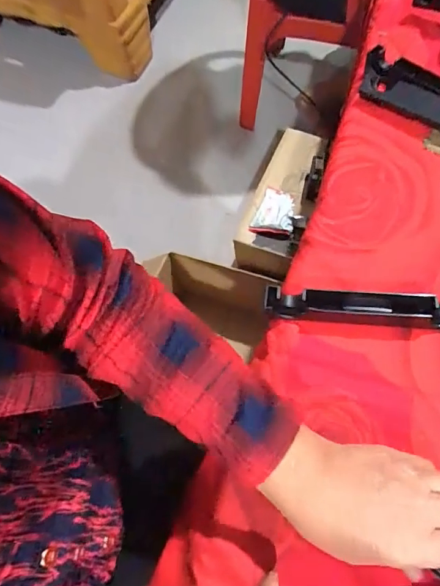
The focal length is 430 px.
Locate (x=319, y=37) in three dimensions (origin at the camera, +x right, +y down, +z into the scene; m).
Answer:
(0.222, -0.561, 0.929)

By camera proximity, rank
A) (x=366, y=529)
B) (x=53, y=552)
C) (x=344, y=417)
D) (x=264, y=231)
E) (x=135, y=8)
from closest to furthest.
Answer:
(x=366, y=529), (x=53, y=552), (x=344, y=417), (x=264, y=231), (x=135, y=8)

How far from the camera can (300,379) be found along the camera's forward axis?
0.396 meters

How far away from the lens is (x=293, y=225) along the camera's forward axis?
0.824 meters

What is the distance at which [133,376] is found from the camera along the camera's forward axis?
31.1cm

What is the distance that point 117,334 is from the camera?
1.025ft

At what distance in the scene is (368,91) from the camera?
0.560 metres

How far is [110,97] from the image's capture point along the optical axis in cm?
140.4

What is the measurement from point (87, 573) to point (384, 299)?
1.134 feet

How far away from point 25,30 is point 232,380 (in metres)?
1.531

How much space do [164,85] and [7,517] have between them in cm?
135.7

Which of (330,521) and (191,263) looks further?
(191,263)

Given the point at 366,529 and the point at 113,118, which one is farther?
the point at 113,118

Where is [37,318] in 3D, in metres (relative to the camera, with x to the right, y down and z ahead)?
(-0.109, 0.016, 0.278)

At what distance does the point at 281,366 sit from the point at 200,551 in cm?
16.4

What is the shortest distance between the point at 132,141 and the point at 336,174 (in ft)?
3.469

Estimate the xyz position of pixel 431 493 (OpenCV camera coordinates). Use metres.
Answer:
(0.146, 0.137, 0.283)

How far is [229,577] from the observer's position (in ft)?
1.084

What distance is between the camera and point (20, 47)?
55.95 inches

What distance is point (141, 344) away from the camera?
311mm

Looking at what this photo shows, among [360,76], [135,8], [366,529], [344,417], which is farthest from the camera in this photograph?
[135,8]

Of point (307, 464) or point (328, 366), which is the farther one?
point (328, 366)

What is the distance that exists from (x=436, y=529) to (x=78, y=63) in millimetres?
1526
